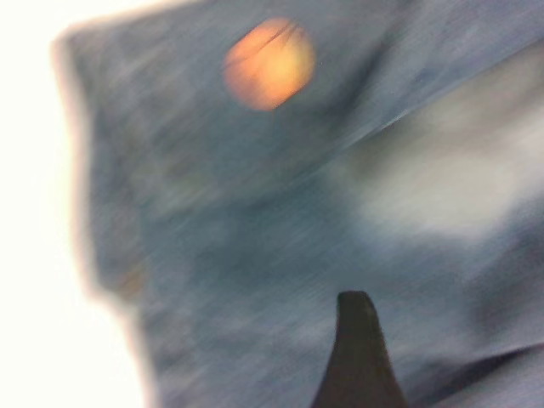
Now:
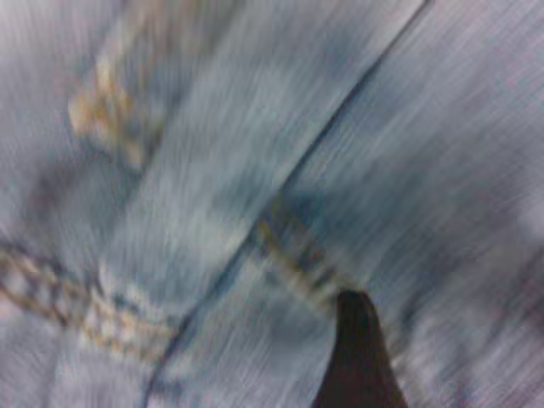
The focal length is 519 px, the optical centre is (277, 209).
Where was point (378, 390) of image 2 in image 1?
on the gripper
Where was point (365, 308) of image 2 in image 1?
on the gripper
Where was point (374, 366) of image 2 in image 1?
on the gripper
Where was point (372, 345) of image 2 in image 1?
on the gripper
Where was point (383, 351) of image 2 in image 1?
on the gripper
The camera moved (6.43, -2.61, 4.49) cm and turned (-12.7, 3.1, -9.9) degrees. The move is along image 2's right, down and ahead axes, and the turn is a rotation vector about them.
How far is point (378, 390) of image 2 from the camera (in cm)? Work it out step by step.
Same point in image 1: it moves with the camera, so can't triangulate
Depth by eye ≈ 8.5 cm
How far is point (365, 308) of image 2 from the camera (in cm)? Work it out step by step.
Same point in image 1: it moves with the camera, so can't triangulate
Depth by eye ≈ 11.5 cm
